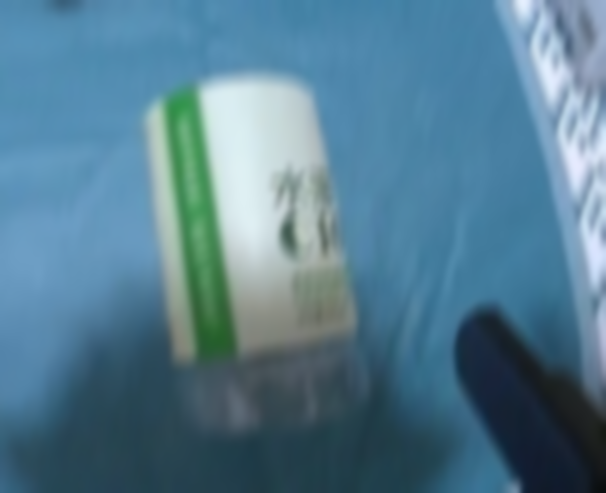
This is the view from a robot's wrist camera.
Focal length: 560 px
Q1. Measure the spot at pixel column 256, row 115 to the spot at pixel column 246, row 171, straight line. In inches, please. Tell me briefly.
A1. They're about 0.7 inches apart.

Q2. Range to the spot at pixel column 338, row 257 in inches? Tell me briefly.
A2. Roughly 6.9 inches.

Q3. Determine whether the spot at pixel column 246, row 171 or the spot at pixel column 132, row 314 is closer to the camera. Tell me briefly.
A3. That's the spot at pixel column 246, row 171.

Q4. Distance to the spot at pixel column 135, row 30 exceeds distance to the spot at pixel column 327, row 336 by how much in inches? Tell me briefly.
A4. Around 2.3 inches deeper.

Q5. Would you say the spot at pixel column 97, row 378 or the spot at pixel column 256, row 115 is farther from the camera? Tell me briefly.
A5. The spot at pixel column 97, row 378 sits farther back.

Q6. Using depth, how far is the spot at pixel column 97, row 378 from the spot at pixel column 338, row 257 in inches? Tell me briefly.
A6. About 4.0 inches apart.

